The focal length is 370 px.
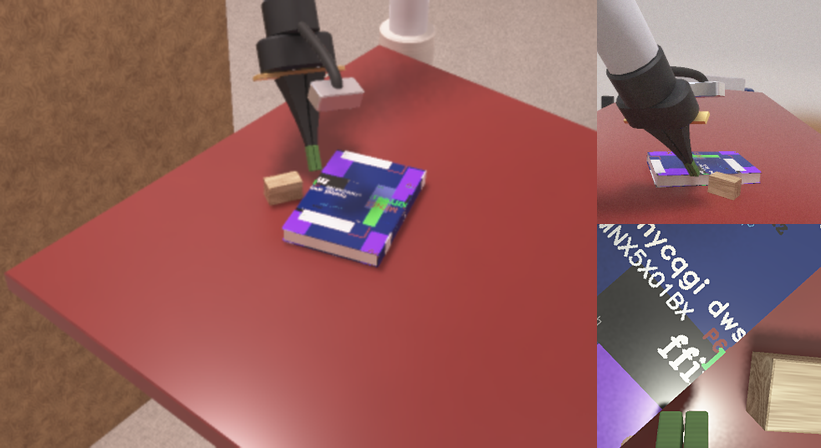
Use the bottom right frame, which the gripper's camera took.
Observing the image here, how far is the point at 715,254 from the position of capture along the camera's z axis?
11.8 centimetres

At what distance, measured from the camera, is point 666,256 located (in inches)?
4.58

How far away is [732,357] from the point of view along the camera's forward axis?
140 mm

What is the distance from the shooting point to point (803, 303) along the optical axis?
0.143 meters

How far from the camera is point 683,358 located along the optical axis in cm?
11.8

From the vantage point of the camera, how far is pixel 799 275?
0.122m

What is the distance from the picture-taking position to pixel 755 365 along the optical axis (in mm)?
135

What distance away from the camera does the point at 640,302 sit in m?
0.116

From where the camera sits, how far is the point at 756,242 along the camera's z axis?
0.393 feet
